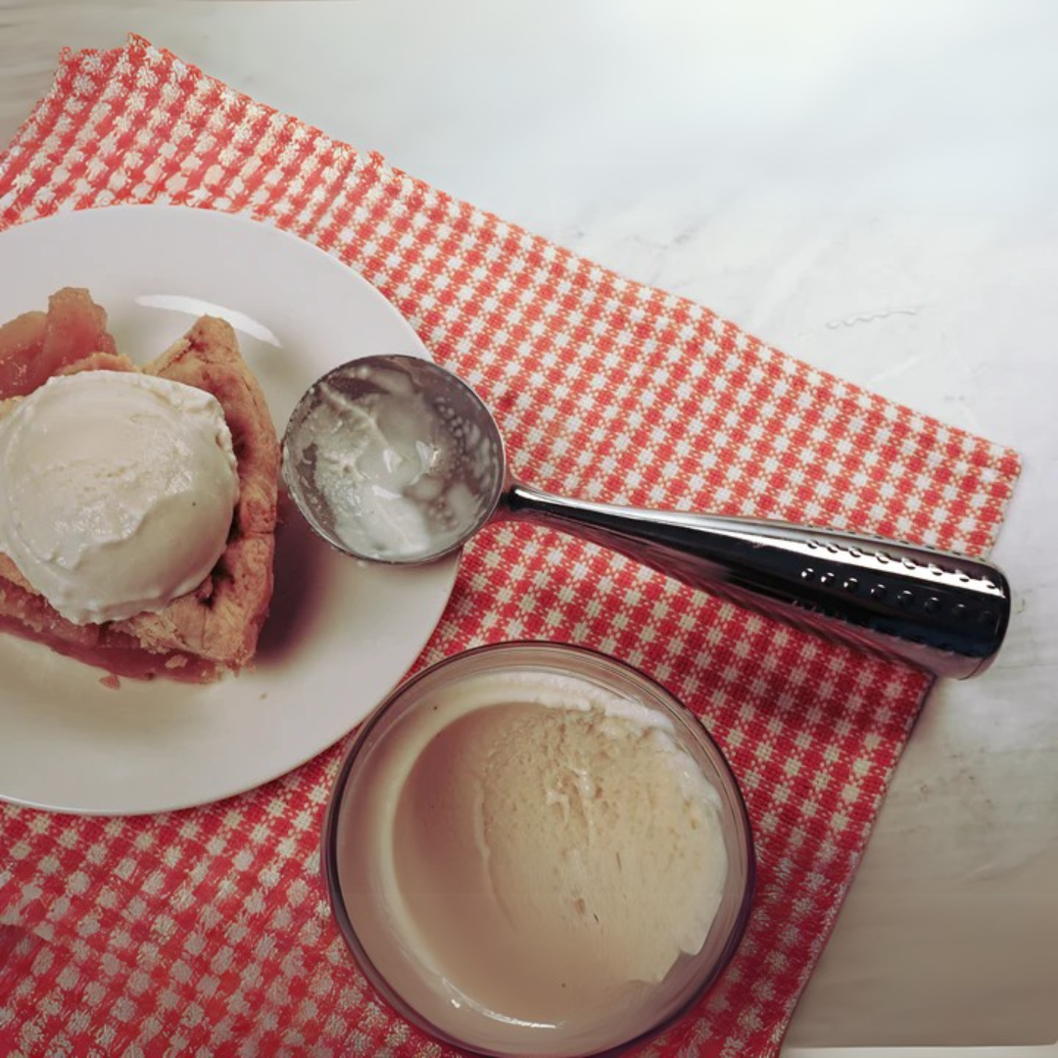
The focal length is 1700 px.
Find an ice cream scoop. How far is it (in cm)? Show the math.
Location: (453, 483)
Endpoints: (289, 430), (1003, 631)
Apparent span = √((1003 - 289)² + (631 - 430)²) = 742 px
True span ≈ 20.0 cm
Depth = focal length · true span / apparent span = 1700 · 20.0 / 742 = 45.8 cm
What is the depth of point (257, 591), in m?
0.46
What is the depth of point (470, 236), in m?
0.51
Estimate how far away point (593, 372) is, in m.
0.49
